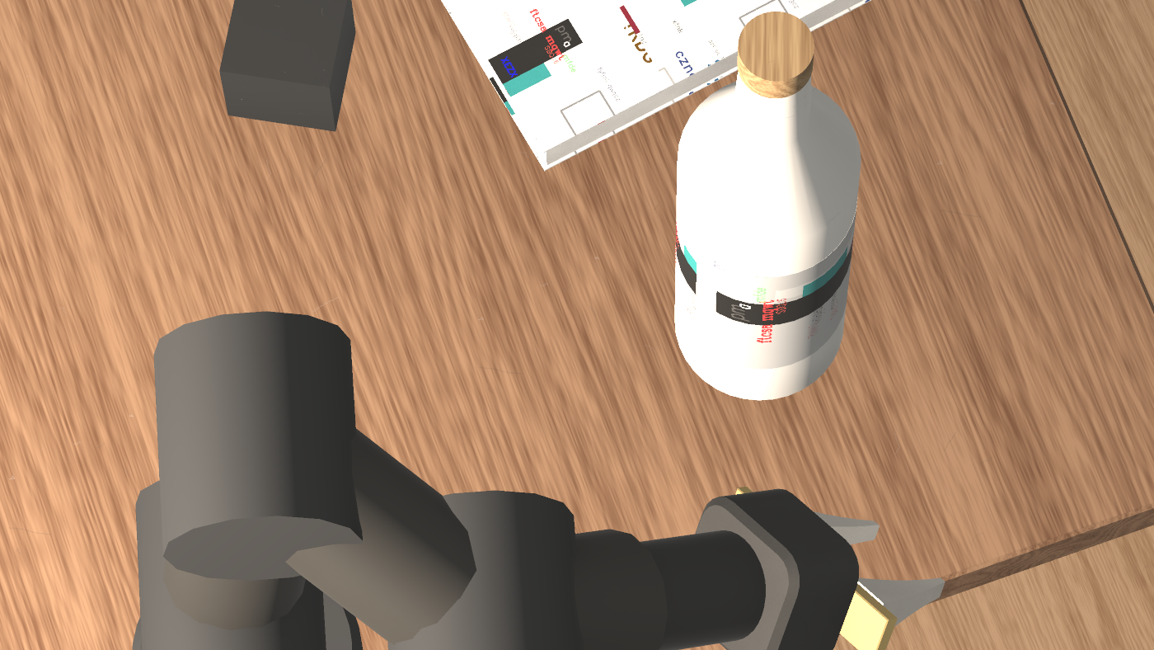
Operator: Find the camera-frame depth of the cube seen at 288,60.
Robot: 223 centimeters.
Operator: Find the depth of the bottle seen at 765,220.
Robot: 204 centimeters.
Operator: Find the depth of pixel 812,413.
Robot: 222 centimeters.
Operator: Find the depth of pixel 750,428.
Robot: 222 centimeters.
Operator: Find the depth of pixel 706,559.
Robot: 200 centimeters.
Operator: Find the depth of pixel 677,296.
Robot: 219 centimeters.
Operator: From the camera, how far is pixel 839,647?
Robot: 313 centimeters.
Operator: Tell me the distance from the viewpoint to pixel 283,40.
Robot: 224 centimeters.
